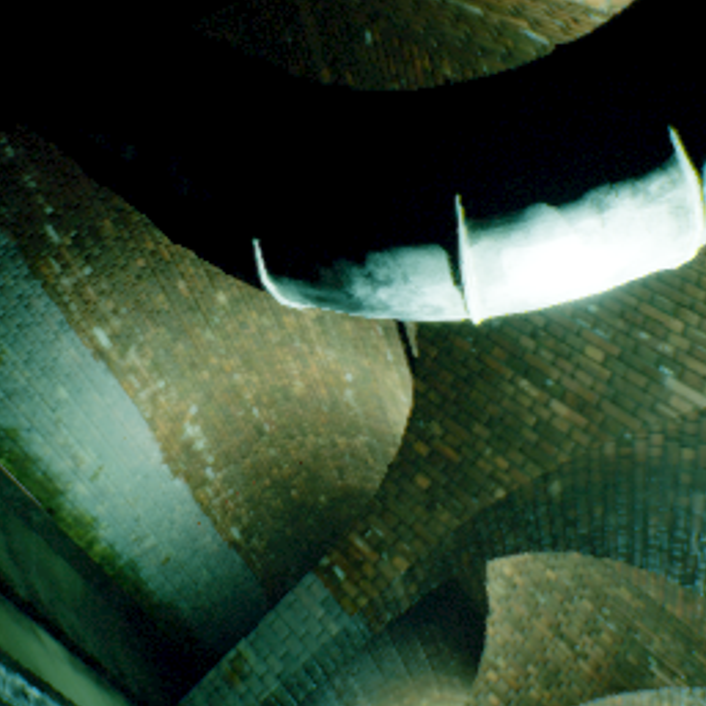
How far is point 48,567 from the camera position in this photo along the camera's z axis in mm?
10779

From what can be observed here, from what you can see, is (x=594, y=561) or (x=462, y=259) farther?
(x=594, y=561)

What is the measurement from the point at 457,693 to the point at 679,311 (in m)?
17.9

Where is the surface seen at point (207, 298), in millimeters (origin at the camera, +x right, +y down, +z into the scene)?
(-1785, -695, 10409)

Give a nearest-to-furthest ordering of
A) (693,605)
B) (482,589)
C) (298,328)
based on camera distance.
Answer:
1. (693,605)
2. (298,328)
3. (482,589)

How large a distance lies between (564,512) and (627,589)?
3152 mm

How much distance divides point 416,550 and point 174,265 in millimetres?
4861

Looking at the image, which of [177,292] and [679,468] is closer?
[679,468]

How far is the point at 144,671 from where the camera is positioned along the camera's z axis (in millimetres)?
12935

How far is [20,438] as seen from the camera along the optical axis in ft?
32.9

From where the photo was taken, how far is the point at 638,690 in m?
9.76

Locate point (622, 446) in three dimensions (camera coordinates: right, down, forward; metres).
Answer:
(1.72, 0.58, 6.07)

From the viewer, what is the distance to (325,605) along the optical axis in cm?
644

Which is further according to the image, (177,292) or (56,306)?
(177,292)

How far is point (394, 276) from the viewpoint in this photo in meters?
2.19

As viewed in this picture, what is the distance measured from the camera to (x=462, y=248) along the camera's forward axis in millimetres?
2100

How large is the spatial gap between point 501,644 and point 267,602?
5998 mm

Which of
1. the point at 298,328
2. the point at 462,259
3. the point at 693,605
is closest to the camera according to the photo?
the point at 462,259

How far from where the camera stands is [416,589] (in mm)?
6746

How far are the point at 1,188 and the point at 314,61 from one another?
11.7 ft

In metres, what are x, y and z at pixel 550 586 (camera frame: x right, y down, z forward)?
(2.11, 2.52, 10.31)

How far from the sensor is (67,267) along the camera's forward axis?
918cm

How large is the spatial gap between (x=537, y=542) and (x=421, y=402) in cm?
138
